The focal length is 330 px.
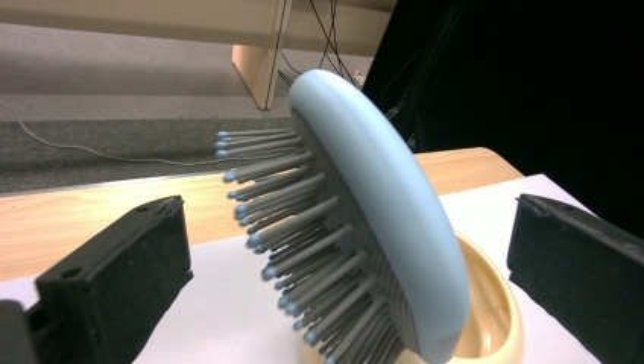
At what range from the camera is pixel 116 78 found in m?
1.583

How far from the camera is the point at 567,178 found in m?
0.907

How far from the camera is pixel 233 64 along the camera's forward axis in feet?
6.588

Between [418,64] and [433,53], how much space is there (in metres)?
0.076

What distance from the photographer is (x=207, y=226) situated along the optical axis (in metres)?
0.300

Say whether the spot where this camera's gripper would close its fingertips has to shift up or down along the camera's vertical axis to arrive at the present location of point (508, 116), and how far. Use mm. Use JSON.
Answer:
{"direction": "up", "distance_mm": 220}

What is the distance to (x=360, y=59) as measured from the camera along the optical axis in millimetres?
2093

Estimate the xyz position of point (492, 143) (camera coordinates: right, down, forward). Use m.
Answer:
(0.573, -0.132, 1.102)

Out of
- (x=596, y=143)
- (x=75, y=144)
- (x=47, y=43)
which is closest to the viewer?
(x=596, y=143)

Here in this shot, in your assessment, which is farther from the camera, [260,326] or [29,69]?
[29,69]

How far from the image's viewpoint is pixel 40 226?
25.8 cm

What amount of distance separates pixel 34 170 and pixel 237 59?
119.2cm

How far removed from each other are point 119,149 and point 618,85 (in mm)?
1557

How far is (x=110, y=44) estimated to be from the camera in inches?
70.84

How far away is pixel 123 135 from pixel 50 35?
936 millimetres

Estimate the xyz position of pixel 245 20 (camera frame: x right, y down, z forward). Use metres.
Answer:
(-0.324, -0.685, 1.384)

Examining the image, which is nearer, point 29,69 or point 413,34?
point 413,34

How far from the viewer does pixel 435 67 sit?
4.078ft

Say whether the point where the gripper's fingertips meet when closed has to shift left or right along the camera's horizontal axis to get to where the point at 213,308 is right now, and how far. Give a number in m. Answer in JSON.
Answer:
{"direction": "left", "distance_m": 0.084}

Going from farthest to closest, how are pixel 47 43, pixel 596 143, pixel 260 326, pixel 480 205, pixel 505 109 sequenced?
pixel 47 43 → pixel 505 109 → pixel 596 143 → pixel 480 205 → pixel 260 326

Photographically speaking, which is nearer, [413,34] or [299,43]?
[413,34]

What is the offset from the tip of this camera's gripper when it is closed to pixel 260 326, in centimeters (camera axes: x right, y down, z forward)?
(-5.2, 9.2, 11.2)

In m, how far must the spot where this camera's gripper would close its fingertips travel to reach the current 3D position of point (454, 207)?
0.315

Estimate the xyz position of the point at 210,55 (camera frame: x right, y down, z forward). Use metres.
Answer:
(-0.685, -0.782, 2.016)

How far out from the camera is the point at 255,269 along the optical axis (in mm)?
257

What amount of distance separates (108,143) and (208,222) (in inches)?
47.26

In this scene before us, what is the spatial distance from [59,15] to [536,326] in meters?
1.517
